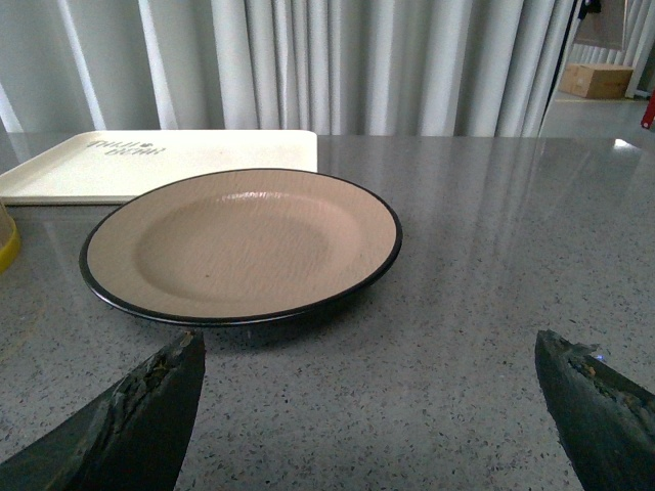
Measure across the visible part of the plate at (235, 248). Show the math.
Physical size ≈ 21.5 cm
Opposite edges: (80, 264), (400, 230)
Size in pixels = √((400 − 80)² + (264 − 230)²) = 322 px
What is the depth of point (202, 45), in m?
0.658
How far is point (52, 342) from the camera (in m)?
0.261
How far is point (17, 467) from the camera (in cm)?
5.9
